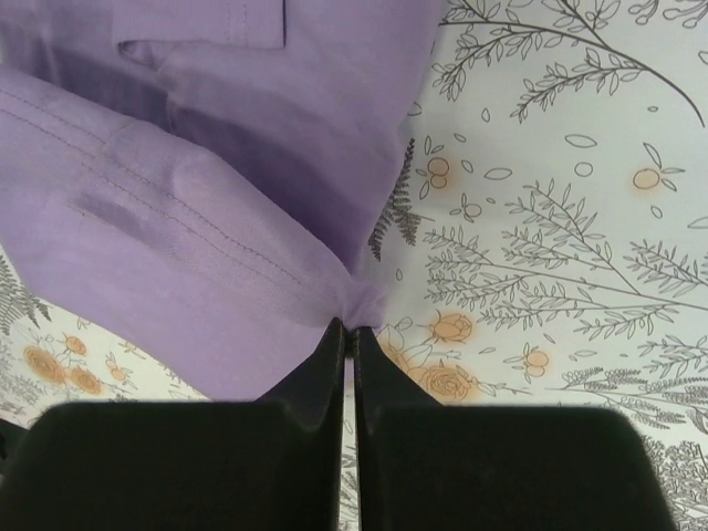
Weighing pixel x=24, y=284 against pixel x=314, y=252 for camera distance, the nearer is pixel x=314, y=252.
The distance between the camera and pixel x=485, y=284 comes out to 8.1 inches.
Seen from the camera, pixel x=677, y=158 lies at a depth of 6.2 inches.
Relative to the camera, pixel x=451, y=60 sits at a depth of 6.4 inches.
Of the two, pixel x=84, y=70 and pixel x=49, y=310, the one nearest the camera is pixel x=84, y=70.
